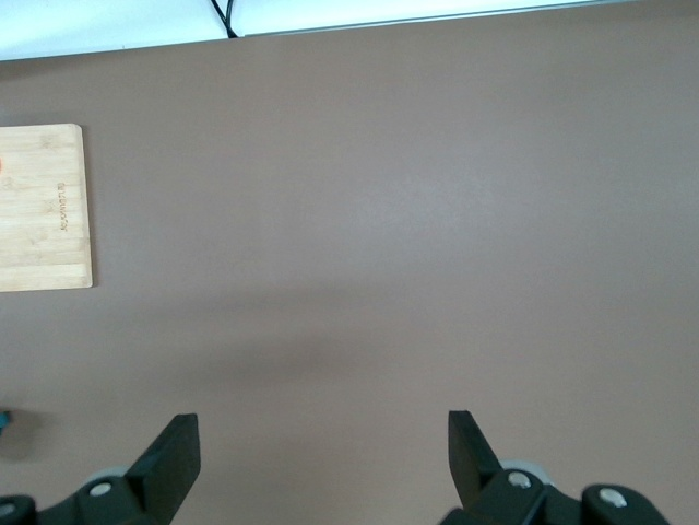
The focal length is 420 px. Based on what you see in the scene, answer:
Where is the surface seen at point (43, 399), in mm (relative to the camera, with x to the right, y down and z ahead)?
(-477, 209, 645)

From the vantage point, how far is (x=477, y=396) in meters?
0.623

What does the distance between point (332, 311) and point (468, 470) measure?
505mm

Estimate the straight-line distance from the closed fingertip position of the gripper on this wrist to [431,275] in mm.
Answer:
472

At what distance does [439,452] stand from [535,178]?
426 millimetres

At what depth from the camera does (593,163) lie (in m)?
0.601

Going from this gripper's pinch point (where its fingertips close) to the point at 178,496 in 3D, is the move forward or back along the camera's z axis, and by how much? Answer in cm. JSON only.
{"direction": "back", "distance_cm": 3.2}

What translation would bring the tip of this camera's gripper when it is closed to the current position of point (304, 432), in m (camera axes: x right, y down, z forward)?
(-0.062, 0.193, 0.470)

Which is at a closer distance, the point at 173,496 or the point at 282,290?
the point at 173,496

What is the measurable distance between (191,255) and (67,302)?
8.17 inches

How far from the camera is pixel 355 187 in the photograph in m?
0.614

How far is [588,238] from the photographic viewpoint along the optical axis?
23.88 inches

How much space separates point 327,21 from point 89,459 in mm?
750

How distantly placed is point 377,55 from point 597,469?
689 millimetres

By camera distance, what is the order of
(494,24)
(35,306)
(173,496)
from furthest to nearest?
(35,306) > (494,24) > (173,496)

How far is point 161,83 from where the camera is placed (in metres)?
0.617

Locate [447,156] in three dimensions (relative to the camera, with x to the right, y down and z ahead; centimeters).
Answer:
(13.7, -15.4, 60.8)

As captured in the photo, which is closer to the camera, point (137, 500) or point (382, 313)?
point (137, 500)

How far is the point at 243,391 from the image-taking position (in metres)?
0.634

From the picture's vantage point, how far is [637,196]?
601 millimetres

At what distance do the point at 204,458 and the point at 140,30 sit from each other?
641mm

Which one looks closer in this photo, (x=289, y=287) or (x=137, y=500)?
(x=137, y=500)

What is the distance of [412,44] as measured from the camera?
602mm

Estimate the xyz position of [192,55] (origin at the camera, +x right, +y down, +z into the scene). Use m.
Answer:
(-0.233, -0.306, 0.614)

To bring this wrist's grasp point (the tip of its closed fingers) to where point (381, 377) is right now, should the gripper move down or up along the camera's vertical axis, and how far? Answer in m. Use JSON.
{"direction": "down", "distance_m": 0.108}

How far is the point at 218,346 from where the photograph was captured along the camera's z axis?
632 millimetres

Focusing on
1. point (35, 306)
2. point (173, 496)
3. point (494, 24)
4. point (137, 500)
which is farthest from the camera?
point (35, 306)
